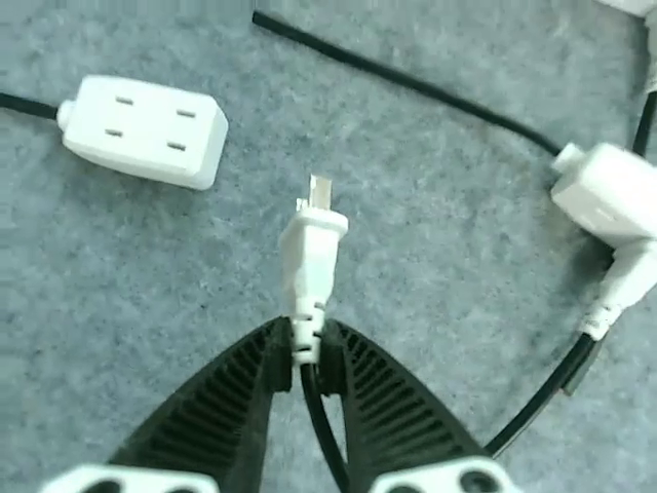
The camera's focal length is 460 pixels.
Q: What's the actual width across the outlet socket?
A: 3.1 cm
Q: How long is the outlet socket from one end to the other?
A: 5.7 cm
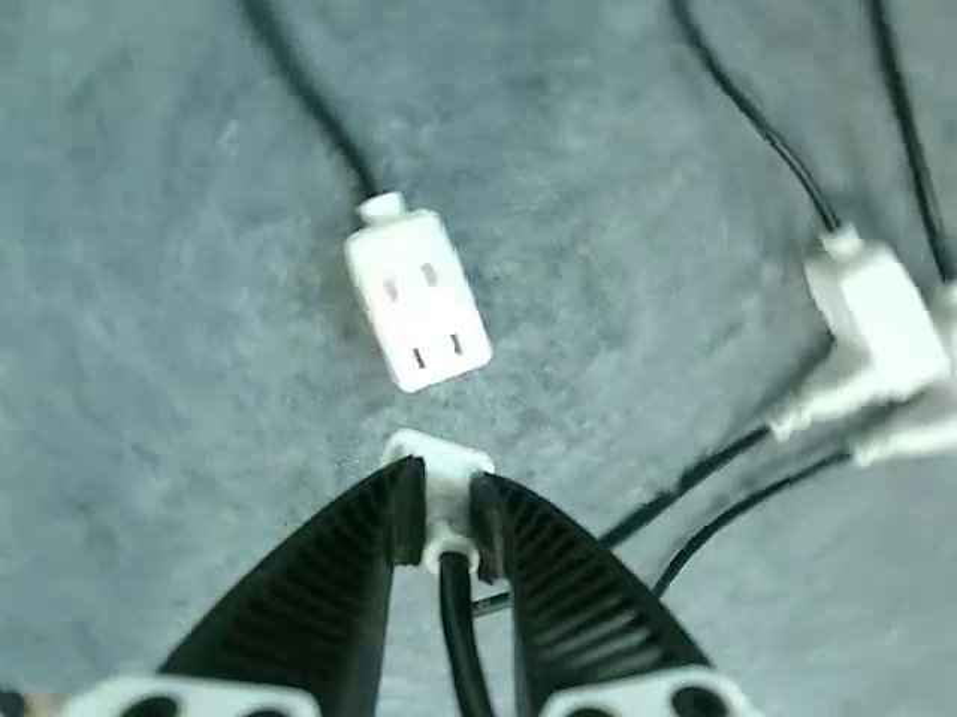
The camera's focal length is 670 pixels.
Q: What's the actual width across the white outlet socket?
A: 3.1 cm
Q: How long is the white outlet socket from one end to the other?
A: 5.7 cm
